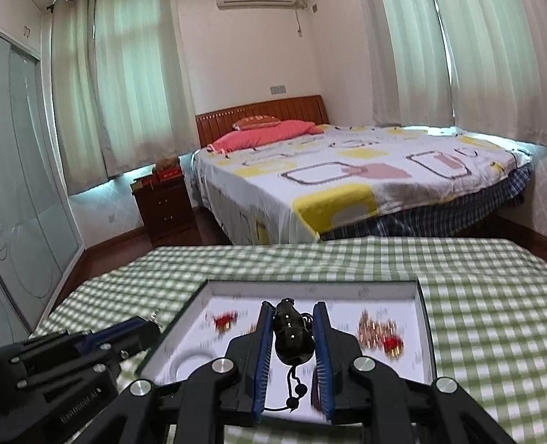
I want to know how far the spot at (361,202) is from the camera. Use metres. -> ~0.632 metres
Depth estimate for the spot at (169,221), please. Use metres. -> ~2.195 metres
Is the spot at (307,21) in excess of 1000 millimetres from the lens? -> yes
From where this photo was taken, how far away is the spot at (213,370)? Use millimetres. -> ~68 millimetres
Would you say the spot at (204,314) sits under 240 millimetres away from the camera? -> no
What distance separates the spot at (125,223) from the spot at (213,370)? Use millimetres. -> ~2711 millimetres
